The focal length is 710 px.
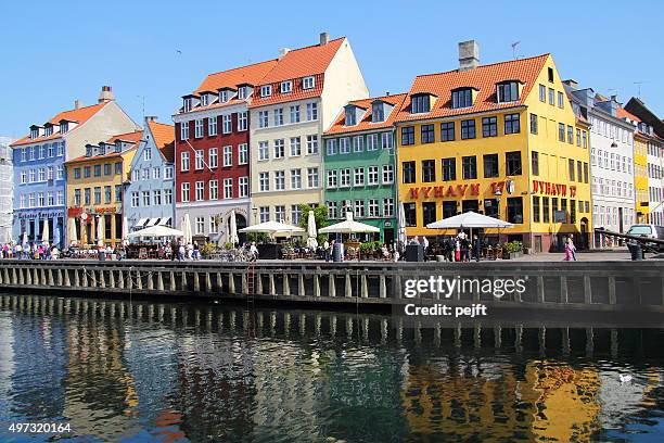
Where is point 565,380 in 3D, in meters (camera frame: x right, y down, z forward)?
(6.89, 4.69, 20.84)

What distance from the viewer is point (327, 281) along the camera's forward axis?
38.9 metres

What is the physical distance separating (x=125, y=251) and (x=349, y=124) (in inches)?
858

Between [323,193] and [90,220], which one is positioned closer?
[323,193]

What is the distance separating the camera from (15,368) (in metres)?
24.5

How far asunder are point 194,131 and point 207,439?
58.2 meters

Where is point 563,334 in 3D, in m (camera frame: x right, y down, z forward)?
(9.40, 4.60, 28.69)

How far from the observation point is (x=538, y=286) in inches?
1273

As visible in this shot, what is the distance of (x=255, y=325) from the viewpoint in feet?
112

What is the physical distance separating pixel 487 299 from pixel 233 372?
15138mm

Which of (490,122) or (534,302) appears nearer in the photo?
(534,302)

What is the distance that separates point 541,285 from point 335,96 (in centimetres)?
3654

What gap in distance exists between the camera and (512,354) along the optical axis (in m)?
24.9

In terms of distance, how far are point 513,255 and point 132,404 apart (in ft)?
95.2

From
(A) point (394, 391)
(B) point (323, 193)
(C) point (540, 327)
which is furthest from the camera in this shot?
(B) point (323, 193)

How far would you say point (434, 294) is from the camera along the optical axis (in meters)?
35.1

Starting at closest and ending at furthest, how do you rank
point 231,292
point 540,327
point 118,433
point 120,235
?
1. point 118,433
2. point 540,327
3. point 231,292
4. point 120,235

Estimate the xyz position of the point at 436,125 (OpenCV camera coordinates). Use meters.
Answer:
(8.32, -7.63, 56.22)

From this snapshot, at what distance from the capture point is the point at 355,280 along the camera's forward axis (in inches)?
1486

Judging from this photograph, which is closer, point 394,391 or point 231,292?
point 394,391

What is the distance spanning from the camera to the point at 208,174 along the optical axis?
6981 cm

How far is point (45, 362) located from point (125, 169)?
5418cm

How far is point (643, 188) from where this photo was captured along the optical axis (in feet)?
250
